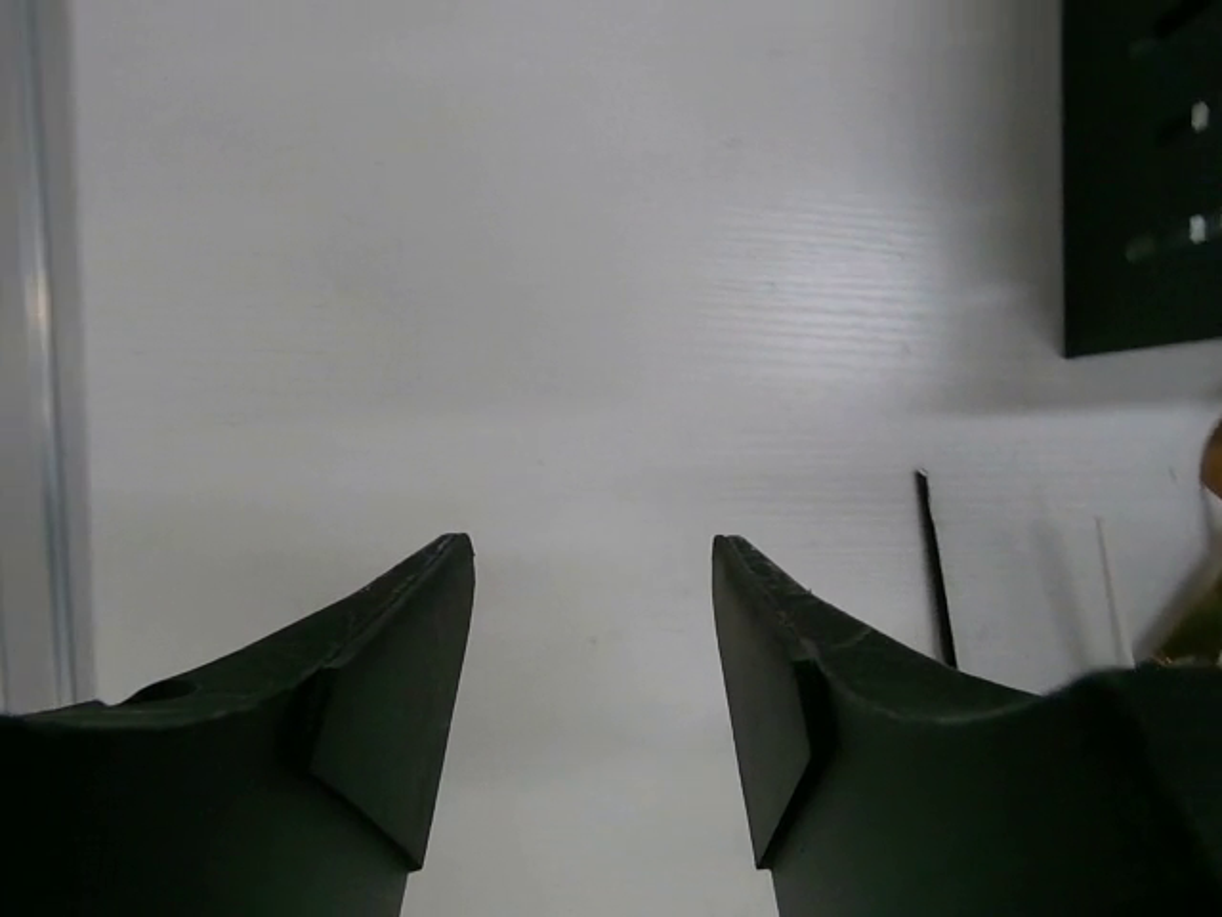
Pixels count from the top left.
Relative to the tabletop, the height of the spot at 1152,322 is 0.05 meters.
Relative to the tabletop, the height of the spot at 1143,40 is 0.04 meters.
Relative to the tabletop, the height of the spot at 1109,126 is 0.03 meters.
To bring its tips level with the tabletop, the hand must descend 0.13 meters.
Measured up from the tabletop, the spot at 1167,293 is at 0.05 meters.
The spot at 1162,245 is 0.05 meters above the tabletop.
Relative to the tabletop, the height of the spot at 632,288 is 0.00 meters.
